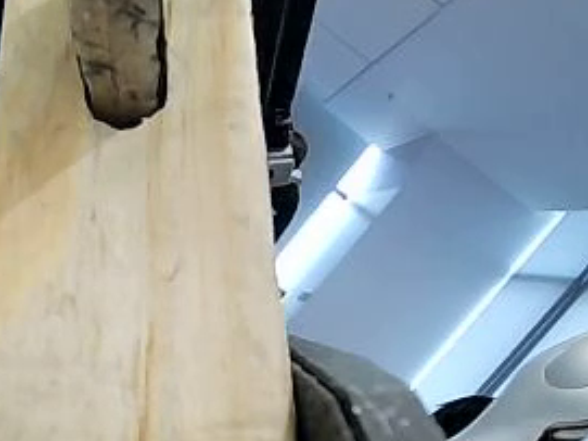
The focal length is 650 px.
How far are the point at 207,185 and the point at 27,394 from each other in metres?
0.038

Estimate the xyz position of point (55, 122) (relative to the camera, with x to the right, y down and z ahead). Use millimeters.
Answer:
(-34, -14, 93)

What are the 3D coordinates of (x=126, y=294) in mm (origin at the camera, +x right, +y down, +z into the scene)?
(-21, 9, 81)

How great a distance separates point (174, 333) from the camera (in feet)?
0.260

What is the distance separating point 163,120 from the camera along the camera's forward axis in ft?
0.319

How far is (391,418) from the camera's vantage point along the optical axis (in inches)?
2.70

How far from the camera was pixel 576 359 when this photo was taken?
0.917 feet

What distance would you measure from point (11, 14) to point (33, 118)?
20 millimetres

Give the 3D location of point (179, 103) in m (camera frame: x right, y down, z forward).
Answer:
(-0.017, -0.017, 0.100)

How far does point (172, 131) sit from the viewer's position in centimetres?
9.7

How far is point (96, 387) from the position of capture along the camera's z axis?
2.89 inches

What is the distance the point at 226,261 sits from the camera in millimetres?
87

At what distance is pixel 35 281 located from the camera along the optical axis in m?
0.080

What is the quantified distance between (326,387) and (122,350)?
25 millimetres

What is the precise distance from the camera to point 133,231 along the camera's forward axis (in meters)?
0.087
